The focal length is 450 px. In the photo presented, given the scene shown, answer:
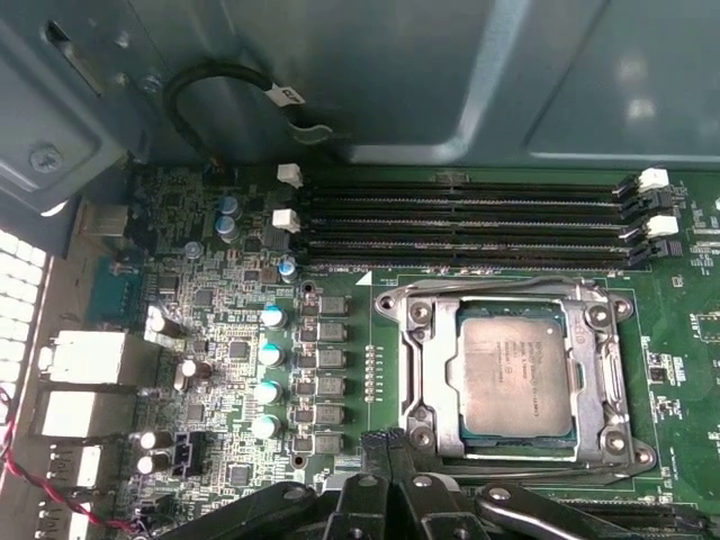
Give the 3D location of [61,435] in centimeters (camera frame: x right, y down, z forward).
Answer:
(-9.5, 5.2, 14.1)

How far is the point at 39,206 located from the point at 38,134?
3.0cm

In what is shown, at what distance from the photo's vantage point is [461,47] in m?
0.141

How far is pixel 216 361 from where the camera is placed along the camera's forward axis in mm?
176

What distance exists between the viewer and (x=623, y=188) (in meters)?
0.184

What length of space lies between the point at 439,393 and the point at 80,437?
4.77 inches

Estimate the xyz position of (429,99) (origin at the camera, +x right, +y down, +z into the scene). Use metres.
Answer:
(0.026, -0.065, 0.164)

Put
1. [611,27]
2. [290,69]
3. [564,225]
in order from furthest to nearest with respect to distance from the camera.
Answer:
[564,225], [290,69], [611,27]

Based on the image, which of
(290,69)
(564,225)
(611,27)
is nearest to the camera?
(611,27)

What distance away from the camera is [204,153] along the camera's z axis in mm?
179

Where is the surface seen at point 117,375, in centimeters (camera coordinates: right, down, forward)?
(-8.0, 3.3, 14.7)

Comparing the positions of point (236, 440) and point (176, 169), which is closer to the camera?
point (236, 440)

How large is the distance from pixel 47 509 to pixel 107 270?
0.281 ft

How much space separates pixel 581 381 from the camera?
0.164m

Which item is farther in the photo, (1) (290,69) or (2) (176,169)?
(2) (176,169)

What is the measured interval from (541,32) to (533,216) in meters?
0.077

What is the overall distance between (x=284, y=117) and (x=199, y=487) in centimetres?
14.2

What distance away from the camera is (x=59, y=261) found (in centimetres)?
15.3

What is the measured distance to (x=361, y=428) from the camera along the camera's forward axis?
16.7 centimetres

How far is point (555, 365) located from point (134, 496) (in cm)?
16.1

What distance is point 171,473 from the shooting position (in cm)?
15.4

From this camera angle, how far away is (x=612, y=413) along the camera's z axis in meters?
0.163

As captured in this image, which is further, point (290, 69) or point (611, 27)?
point (290, 69)
